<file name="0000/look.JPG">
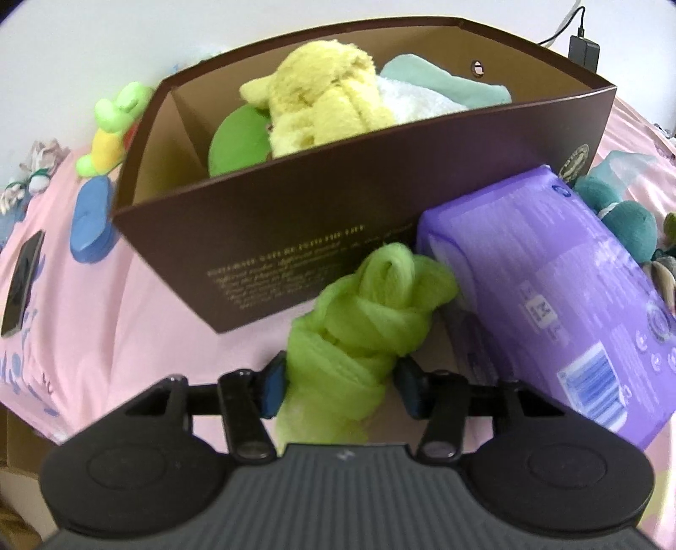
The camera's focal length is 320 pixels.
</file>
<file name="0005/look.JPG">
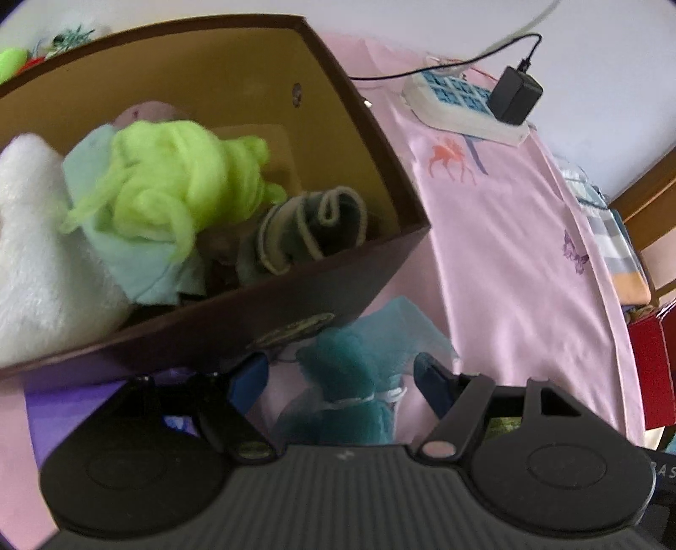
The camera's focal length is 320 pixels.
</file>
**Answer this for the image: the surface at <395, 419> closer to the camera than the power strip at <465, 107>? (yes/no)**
yes

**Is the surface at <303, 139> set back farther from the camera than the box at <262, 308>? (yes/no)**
yes

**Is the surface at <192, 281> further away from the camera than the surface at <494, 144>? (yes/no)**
no

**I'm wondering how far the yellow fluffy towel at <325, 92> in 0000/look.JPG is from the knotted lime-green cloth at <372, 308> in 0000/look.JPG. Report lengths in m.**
0.096 metres

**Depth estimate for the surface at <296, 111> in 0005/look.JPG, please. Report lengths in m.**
0.213 metres

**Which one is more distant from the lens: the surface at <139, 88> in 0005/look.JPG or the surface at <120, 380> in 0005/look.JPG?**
the surface at <139, 88> in 0005/look.JPG

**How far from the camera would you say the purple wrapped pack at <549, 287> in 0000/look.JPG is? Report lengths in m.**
0.113 metres

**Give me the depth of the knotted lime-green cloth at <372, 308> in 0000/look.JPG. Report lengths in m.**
0.122 metres

